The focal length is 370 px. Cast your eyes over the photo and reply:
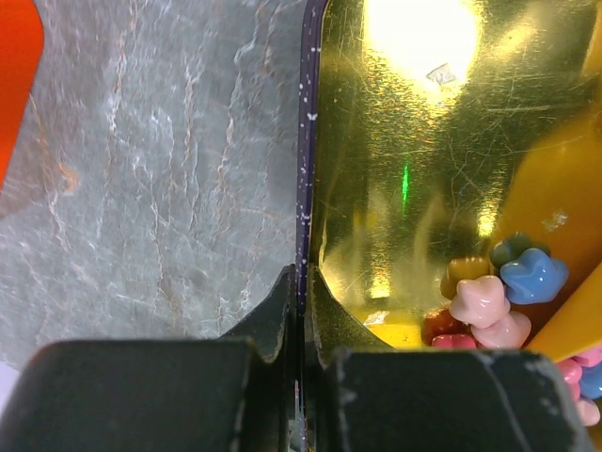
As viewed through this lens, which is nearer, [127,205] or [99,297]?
[127,205]

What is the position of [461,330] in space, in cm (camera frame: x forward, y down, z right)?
(18.3, 5.2, 7.7)

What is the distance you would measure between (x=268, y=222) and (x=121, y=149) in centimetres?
8.8

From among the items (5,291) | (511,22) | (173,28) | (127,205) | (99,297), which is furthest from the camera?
(5,291)

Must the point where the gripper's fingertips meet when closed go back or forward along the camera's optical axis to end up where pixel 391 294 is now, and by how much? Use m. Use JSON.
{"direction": "forward", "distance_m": 0.035}

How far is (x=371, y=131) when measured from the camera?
0.485ft

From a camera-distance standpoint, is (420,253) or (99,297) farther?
(99,297)

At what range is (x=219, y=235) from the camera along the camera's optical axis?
0.21 meters

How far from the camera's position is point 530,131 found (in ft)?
0.47

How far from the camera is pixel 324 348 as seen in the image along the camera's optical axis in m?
0.07

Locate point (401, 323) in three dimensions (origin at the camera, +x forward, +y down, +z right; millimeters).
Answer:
(193, 50, 50)

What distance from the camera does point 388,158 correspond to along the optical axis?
153 millimetres

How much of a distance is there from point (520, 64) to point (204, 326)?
9.08 inches

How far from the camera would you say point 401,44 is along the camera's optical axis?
0.13 meters

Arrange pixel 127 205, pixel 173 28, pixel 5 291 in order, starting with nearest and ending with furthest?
pixel 173 28 < pixel 127 205 < pixel 5 291

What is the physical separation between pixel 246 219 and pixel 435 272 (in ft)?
0.33

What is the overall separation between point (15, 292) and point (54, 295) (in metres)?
0.04

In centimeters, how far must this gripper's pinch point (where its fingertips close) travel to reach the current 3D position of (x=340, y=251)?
3.2

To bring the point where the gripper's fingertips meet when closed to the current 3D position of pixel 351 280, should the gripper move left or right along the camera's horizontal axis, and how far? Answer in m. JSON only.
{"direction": "right", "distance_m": 0.024}

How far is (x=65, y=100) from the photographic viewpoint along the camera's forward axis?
0.19 metres

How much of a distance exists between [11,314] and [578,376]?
396 mm

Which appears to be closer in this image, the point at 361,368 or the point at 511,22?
the point at 361,368

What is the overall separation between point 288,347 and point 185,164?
0.14 metres

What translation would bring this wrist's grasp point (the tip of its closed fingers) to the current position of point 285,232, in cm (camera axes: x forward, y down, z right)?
(5.0, -1.6, -1.0)

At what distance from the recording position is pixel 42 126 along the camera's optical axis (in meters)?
0.20

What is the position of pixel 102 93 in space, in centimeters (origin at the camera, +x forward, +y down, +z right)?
(18.1, -6.6, -10.1)

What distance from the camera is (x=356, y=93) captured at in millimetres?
141
